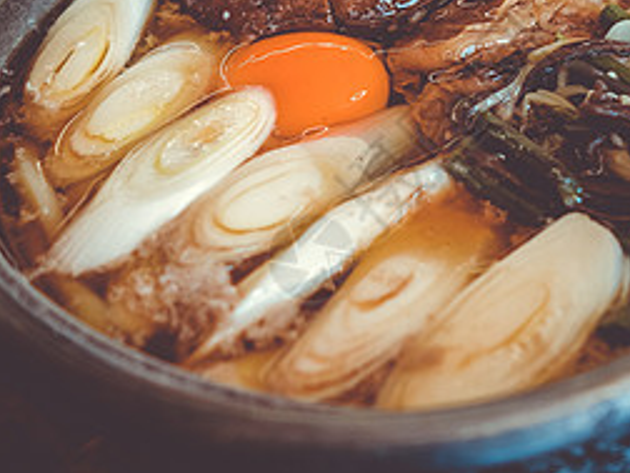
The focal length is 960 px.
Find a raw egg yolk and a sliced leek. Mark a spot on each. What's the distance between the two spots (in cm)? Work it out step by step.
Raw egg yolk: pixel (311, 78), depth ≈ 27.4 cm
Sliced leek: pixel (321, 256), depth ≈ 22.2 cm
Difference in the image plane ≈ 4.6 cm
Depth difference = 27.4 - 22.2 = 5.2 cm
Distance = √(difference in the image plane² + depth difference²) = √(4.6² + 5.2²) = 6.9 cm
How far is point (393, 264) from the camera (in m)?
0.22
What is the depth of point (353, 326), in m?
0.21
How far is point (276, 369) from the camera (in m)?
0.20
